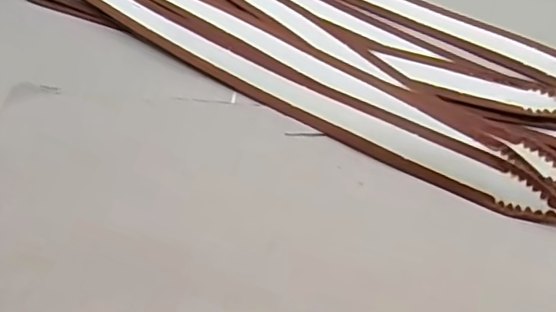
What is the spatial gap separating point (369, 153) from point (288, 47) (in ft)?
0.415

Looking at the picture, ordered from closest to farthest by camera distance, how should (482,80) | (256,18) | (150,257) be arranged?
(150,257) → (482,80) → (256,18)

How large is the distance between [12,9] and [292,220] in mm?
344

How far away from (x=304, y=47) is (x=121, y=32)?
168mm

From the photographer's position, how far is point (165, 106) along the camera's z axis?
1.540ft

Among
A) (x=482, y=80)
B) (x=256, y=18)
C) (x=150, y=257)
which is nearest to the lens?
(x=150, y=257)

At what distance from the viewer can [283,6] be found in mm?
525

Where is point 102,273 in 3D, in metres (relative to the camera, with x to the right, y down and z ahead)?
(-0.116, 0.077, 0.388)

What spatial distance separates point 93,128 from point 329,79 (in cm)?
19.3

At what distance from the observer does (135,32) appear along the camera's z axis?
517 millimetres

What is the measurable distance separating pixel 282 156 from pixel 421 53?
0.152m

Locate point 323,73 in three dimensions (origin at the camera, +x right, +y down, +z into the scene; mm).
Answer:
(38, -68, 465)

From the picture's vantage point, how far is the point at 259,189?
42.8cm

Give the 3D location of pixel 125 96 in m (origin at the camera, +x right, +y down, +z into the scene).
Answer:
(-0.126, -0.050, 0.479)

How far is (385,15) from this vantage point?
515 millimetres

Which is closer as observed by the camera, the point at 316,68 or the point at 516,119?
the point at 516,119

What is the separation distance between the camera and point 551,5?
52.6 cm

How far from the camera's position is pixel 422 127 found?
422mm

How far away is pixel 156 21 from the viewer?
20.40 inches

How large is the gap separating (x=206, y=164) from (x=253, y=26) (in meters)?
0.144

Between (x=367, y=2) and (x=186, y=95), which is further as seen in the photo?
(x=367, y=2)

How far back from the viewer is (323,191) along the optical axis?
0.419 m

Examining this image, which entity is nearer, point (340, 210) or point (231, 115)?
point (340, 210)
